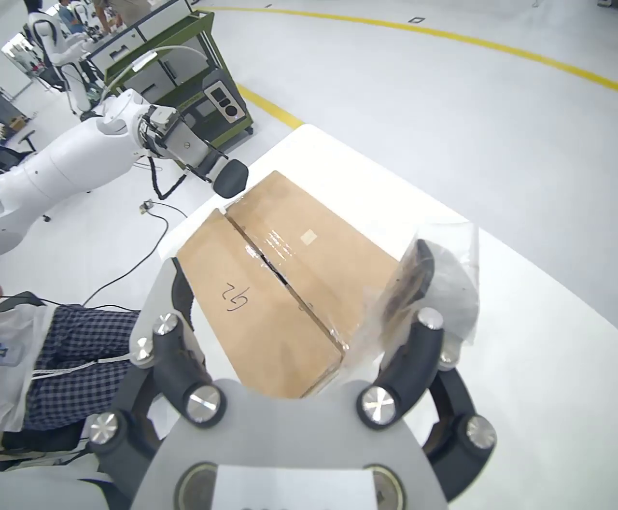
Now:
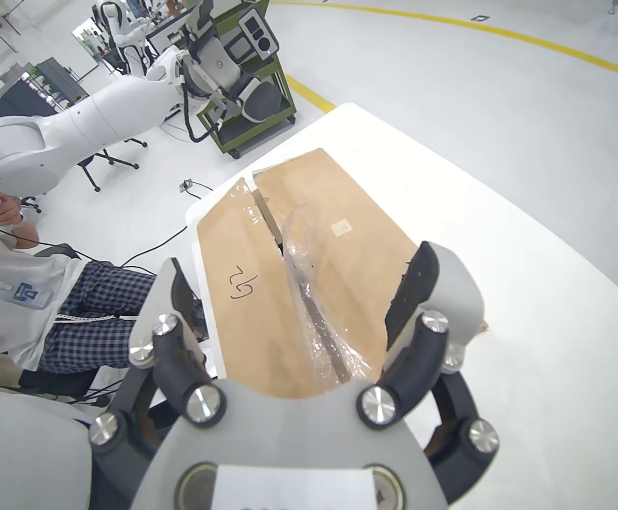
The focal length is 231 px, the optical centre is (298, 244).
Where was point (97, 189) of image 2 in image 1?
[47, 219]
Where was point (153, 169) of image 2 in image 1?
[106, 191]
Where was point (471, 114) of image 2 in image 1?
[419, 115]
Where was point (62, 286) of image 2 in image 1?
[33, 339]
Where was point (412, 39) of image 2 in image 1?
[357, 43]
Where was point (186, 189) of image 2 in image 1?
[147, 210]
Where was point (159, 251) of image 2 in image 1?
[128, 280]
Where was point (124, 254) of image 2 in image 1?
[88, 289]
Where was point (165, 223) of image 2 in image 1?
[129, 250]
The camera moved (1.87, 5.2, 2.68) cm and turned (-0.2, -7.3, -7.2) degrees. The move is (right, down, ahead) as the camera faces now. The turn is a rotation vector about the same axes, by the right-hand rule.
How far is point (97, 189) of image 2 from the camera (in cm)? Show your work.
In image 1: (47, 219)
Lens distortion: too large to triangulate
Estimated depth ≈ 229.0 cm
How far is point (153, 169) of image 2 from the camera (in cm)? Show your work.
In image 1: (106, 191)
Lens distortion: too large to triangulate
Estimated depth ≈ 214.8 cm
